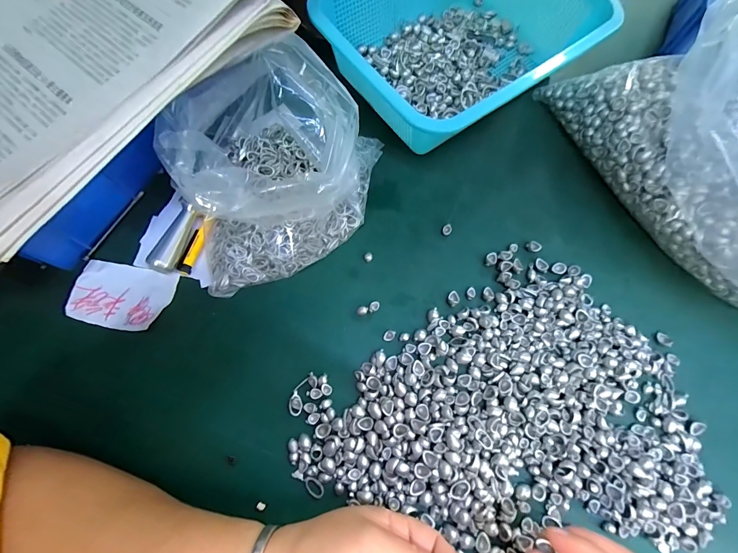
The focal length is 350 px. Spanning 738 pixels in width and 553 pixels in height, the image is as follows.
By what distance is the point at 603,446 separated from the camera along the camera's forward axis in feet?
0.90

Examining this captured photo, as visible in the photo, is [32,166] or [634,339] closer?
[32,166]

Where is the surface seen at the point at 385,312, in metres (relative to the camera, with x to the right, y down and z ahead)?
(0.014, 0.032, 0.303)

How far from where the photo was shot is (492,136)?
37.1 cm

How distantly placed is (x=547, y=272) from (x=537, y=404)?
119 mm

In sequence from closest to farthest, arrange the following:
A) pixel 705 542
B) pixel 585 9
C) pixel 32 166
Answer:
pixel 32 166 < pixel 705 542 < pixel 585 9

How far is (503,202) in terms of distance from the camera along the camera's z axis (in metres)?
0.35

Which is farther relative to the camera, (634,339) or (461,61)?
(461,61)

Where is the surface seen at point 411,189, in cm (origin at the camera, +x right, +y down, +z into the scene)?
(4.2, -8.7, 34.8)

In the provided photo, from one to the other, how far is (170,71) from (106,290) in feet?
0.60

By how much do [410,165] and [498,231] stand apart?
4.36 inches

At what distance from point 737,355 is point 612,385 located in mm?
128

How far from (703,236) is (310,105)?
330 millimetres

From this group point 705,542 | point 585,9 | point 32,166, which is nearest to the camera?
point 32,166

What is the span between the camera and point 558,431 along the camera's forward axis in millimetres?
276

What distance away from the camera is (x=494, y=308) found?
308 mm

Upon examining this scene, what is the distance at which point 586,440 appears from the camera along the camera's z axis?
276mm

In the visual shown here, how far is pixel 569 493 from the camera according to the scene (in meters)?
0.26

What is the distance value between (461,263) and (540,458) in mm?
168

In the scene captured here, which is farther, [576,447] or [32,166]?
[576,447]

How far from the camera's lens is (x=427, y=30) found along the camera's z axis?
0.39m

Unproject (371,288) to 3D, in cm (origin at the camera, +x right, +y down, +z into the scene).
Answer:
(0.2, 1.1, 31.1)

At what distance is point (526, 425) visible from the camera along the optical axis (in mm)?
276
